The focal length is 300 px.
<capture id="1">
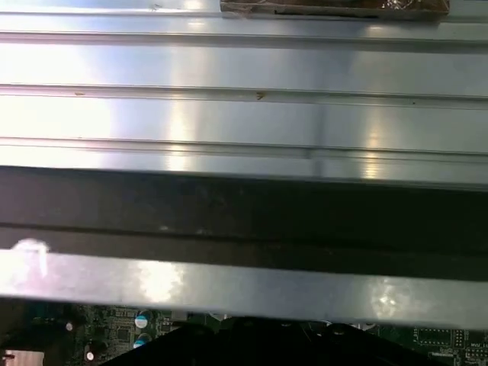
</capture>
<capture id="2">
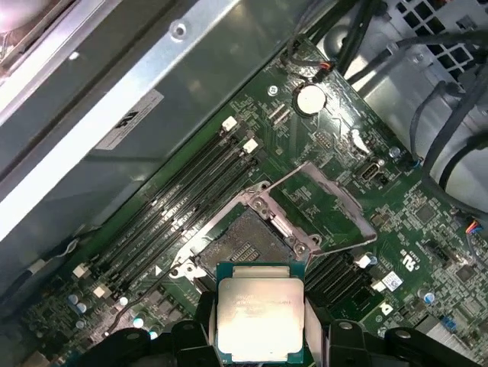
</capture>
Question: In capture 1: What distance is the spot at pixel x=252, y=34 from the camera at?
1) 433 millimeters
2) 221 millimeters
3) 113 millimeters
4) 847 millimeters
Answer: 2

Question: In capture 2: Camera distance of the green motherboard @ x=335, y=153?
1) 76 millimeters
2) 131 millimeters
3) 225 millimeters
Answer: 3

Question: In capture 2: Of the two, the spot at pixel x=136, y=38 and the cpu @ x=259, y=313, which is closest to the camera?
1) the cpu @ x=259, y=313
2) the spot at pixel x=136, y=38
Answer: 2

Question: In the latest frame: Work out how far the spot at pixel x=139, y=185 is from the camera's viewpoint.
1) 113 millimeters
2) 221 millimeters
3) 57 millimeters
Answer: 2

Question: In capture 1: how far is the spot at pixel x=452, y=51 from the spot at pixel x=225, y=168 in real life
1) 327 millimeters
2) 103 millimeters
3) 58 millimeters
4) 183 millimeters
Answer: 4

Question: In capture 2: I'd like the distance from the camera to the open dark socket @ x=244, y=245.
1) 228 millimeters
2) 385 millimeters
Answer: 1

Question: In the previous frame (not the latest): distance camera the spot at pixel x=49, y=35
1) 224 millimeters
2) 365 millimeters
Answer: 1

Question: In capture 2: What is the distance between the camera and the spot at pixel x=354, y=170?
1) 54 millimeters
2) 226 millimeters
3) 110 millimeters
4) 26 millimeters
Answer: 2

